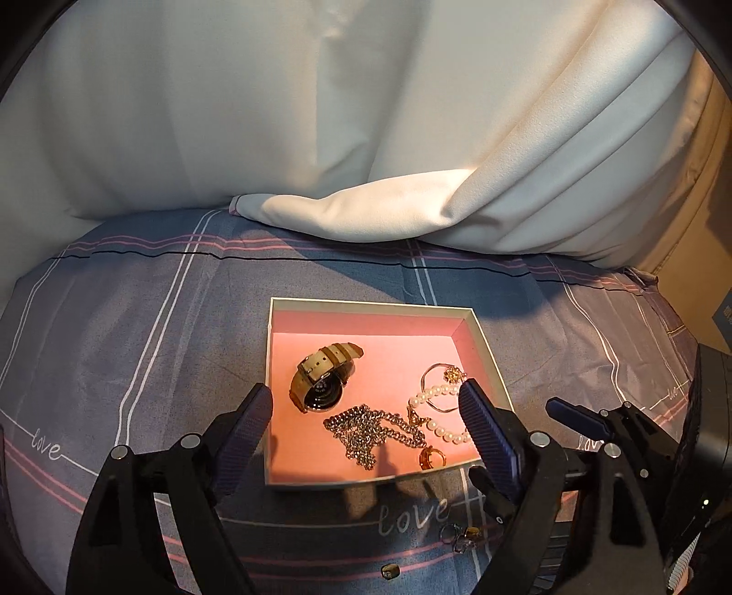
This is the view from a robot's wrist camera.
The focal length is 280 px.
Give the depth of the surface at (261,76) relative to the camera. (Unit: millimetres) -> 190 millimetres.
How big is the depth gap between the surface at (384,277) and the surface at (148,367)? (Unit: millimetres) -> 134 millimetres.
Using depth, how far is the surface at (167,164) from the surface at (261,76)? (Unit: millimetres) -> 170 millimetres.
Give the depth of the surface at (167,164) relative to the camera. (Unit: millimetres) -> 256 millimetres.
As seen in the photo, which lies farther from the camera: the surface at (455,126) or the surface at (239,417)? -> The surface at (455,126).
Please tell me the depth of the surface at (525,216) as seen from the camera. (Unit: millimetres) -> 265 millimetres.
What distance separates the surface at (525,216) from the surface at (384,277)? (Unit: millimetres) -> 184 millimetres.
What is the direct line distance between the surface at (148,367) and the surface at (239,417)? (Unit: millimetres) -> 207 millimetres.
